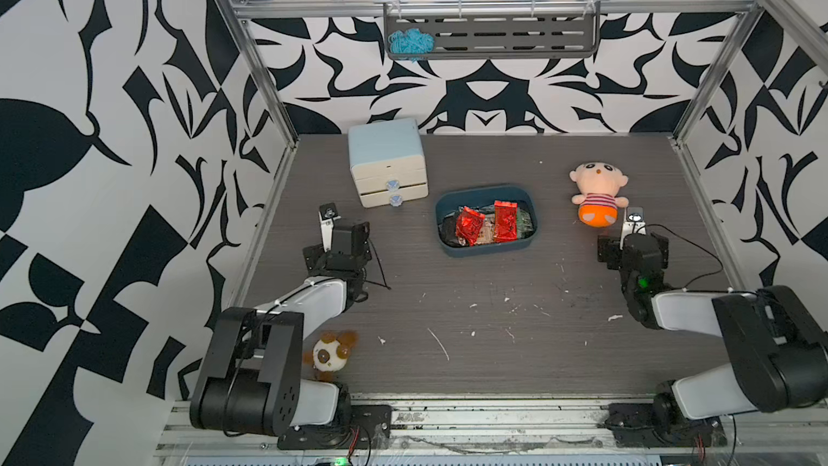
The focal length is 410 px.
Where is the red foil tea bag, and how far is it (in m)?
(469, 223), 0.946 m
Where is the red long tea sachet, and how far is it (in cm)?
(505, 213), 99.3 cm
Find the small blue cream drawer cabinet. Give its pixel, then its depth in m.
(386, 161), 0.967 m
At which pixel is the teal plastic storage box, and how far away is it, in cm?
(448, 201), 101.2 cm
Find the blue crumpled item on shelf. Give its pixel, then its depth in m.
(413, 42), 0.920 m
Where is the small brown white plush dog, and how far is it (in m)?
(329, 355), 0.802 m
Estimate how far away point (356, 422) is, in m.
0.754
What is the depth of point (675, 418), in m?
0.661
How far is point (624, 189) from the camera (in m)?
1.043
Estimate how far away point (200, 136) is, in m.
0.858
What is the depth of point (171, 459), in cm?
72.4
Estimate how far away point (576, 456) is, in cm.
72.8
